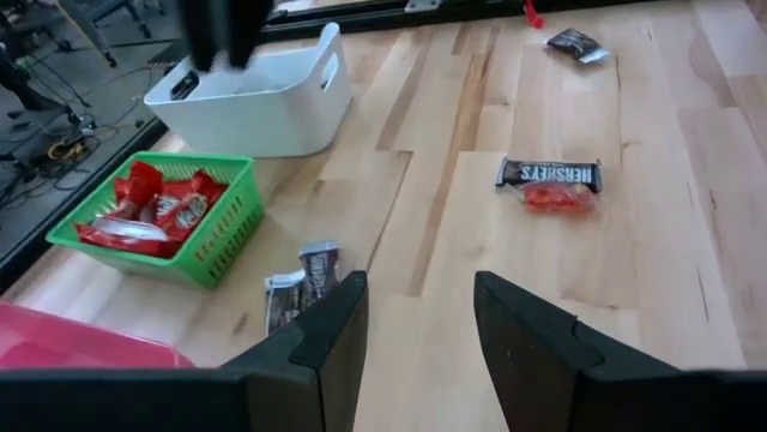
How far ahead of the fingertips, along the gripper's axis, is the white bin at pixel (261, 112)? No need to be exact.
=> The white bin at pixel (261, 112) is 0.28 m ahead.
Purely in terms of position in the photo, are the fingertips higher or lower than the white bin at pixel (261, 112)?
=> In the photo, the fingertips appear lower than the white bin at pixel (261, 112).
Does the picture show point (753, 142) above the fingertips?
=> Yes.
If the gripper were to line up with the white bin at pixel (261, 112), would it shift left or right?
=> Left, judging by the image.
